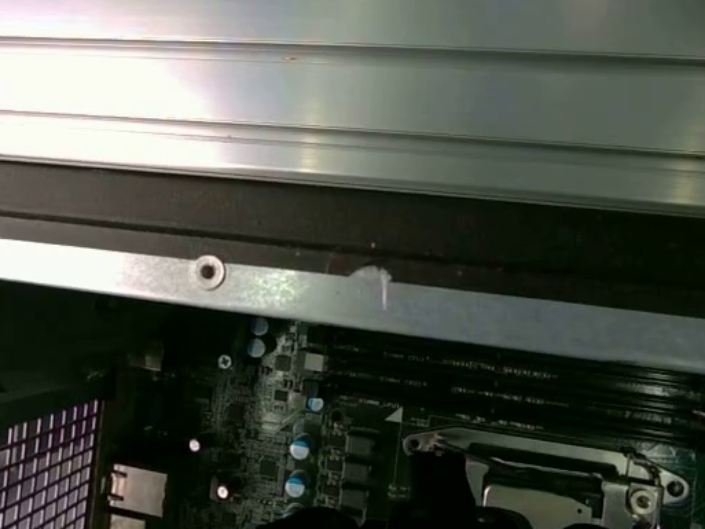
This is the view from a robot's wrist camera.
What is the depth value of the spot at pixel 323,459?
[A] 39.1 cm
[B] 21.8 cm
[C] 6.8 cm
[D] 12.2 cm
B

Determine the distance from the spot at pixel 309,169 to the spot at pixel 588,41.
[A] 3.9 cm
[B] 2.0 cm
A

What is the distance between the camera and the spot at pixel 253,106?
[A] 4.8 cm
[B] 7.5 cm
B

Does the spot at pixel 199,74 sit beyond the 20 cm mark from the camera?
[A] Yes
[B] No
B

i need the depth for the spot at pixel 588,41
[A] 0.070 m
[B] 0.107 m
A

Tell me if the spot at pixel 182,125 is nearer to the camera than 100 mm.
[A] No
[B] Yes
B

